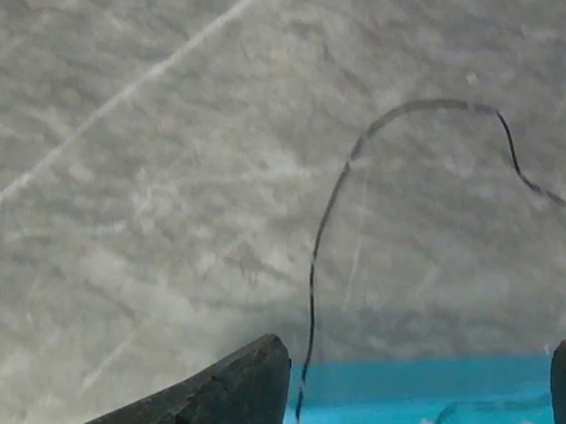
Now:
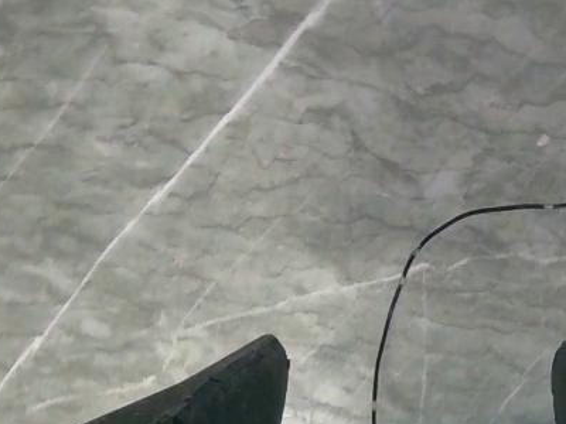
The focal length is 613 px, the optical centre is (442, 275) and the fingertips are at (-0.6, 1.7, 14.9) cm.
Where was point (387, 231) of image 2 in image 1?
[340, 128]
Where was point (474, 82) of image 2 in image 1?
[423, 24]
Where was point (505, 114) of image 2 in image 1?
[444, 52]
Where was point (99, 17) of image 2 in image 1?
out of view
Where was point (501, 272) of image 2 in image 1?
[428, 176]
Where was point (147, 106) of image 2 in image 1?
out of view
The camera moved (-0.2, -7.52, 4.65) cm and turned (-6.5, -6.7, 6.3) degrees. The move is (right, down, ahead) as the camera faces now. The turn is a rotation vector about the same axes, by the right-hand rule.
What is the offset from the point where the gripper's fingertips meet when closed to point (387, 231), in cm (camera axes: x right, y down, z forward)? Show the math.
Match in image 1: (340, 128)
Lens distortion: small
With the camera's turn undone = (340, 128) rotated by (6.5, 6.7, -6.3) degrees = (391, 63)
Parallax in y = 63 − 231 = -168 px
Pixels from centre = 63 − 275 = -212 px
Depth = (focal length × move down − pixels from centre × move ahead) / parallax = (613 × (-7.52) − (-212) × 4.65) / (-168) = (-4609.76 − (-985.8)) / (-168) = -3623.96 / (-168) = 21.6 cm
Right of the camera = (x − centre x) × depth / focal length = (387 − 442) × 21.6 / 613 = -1.9 cm
Down from the camera = (y − centre y) × depth / focal length = (231 − 275) × 21.6 / 613 = -1.6 cm
From the fingertips = (right, down, depth) − fingertips = (-1.9, -1.6, 21.6) − (-0.6, 1.7, 14.9) = (-1.3, -3.3, 6.7) cm
Would the fingertips close on that exact spot? no
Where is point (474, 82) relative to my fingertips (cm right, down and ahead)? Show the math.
Match in image 1: (423, 24)
Lens distortion: small
With the camera's turn undone = (423, 24) rotated by (6.5, 6.7, -6.3) degrees = (463, -62)
Parallax in y = -62 − 82 = -144 px
Pixels from centre = -62 − 275 = -337 px
Depth = (focal length × move down − pixels from centre × move ahead) / parallax = (613 × (-7.52) − (-337) × 4.65) / (-144) = (-4609.76 − (-1567.05)) / (-144) = -3042.71 / (-144) = 21.1 cm
Right of the camera = (x − centre x) × depth / focal length = (474 − 442) × 21.1 / 613 = 1.1 cm
Down from the camera = (y − centre y) × depth / focal length = (82 − 275) × 21.1 / 613 = -6.6 cm
From the fingertips = (right, down, depth) − fingertips = (1.1, -6.6, 21.1) − (-0.6, 1.7, 14.9) = (1.7, -8.3, 6.2) cm
Would the fingertips close on that exact spot? no
